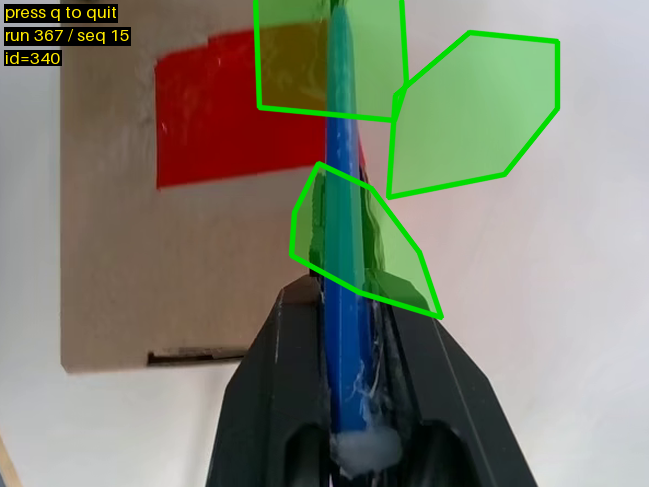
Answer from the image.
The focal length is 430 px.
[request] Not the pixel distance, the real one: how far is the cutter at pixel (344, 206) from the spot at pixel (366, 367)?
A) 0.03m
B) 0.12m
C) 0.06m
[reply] A
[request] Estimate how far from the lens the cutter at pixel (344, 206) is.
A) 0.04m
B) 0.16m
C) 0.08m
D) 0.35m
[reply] C
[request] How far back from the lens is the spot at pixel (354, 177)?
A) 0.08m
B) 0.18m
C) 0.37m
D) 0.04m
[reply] A
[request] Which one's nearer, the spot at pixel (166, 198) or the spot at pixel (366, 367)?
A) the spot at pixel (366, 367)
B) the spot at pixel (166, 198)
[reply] A
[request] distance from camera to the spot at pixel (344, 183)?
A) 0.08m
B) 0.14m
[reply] A
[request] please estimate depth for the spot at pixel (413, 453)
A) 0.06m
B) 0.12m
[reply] A
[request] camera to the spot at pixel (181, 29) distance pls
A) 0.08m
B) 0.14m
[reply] B
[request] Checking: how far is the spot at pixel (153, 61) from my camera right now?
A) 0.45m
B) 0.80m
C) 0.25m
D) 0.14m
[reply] D
